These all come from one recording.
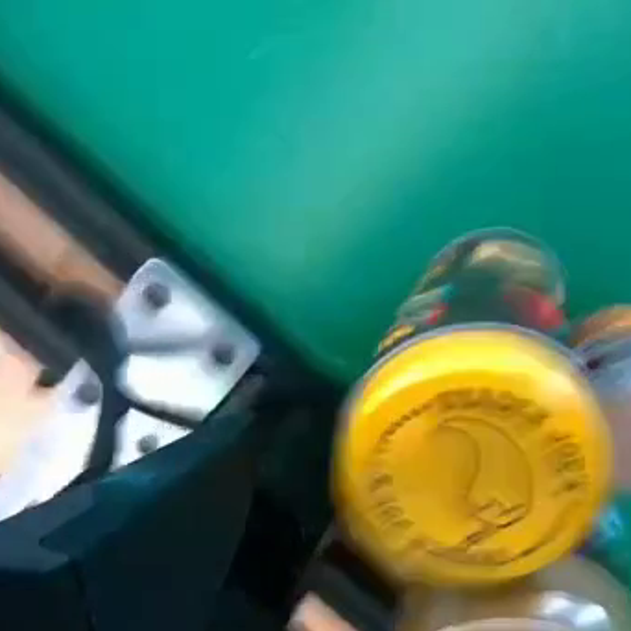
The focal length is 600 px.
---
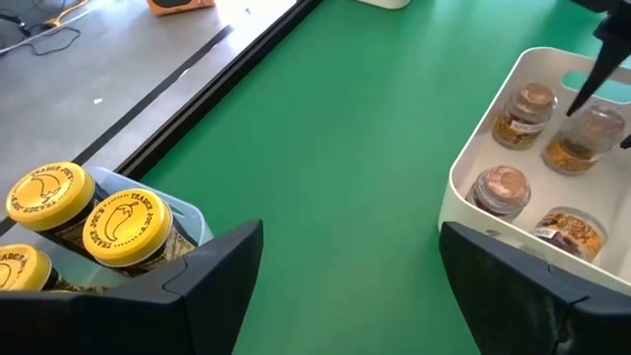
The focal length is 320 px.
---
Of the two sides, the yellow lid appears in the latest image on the left.
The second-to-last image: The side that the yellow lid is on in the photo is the right.
